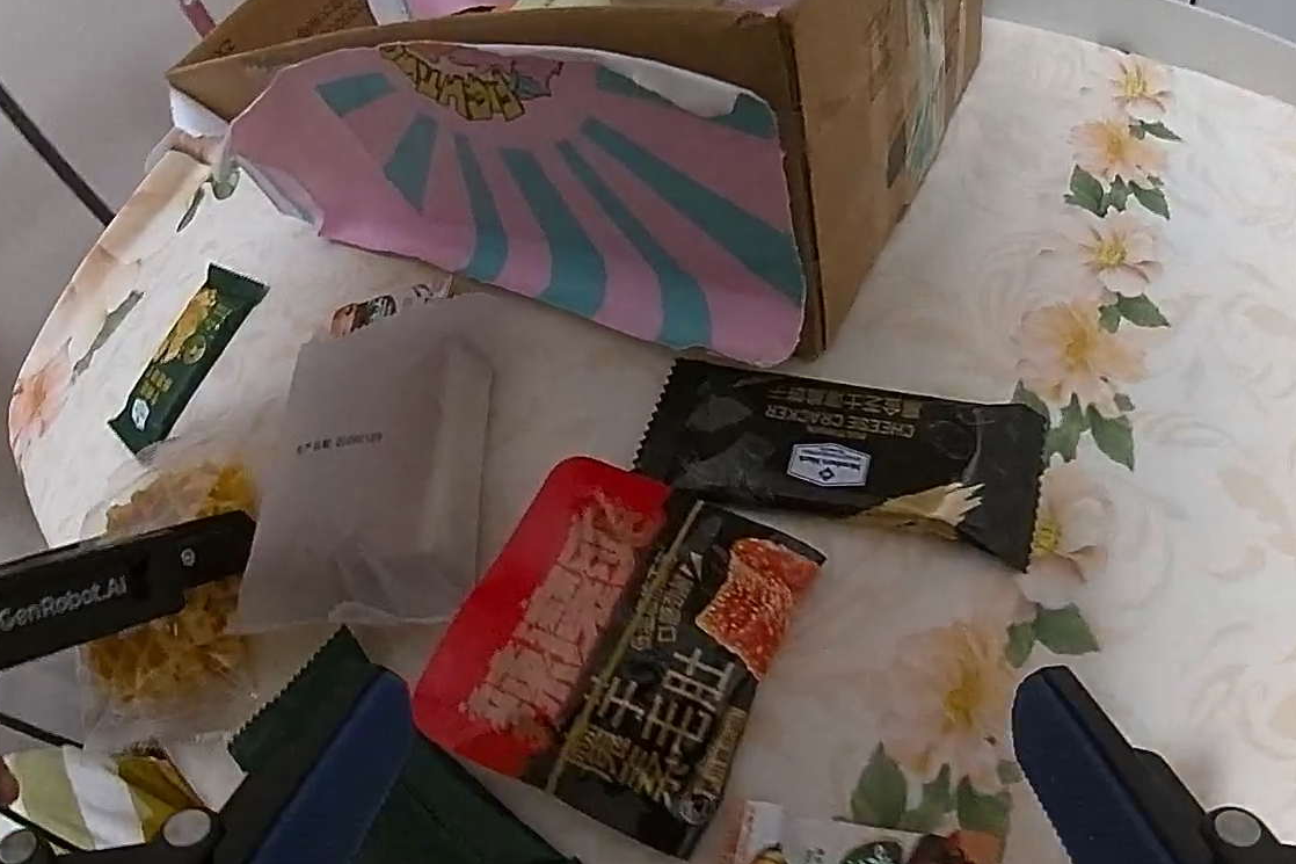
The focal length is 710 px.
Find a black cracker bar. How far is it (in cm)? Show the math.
Position in the image: (736, 436)
Edge pixels: (657, 405), (1038, 491)
Size in the image = sqrt((1038 - 657)**2 + (491 - 405)**2) = 391 px
Actual size ~ 9.9 cm
Depth = focal length * actual size / size in the image = 710 * 9.9 / 391 = 18.0 cm
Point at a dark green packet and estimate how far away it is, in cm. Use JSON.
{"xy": [220, 305], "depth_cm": 26.4}
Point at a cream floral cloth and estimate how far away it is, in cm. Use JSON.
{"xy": [1231, 295], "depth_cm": 17.0}
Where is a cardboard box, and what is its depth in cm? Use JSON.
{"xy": [865, 70], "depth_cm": 13.2}
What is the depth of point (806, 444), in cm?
16.9
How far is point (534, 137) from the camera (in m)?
0.153
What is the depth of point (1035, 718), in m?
0.093
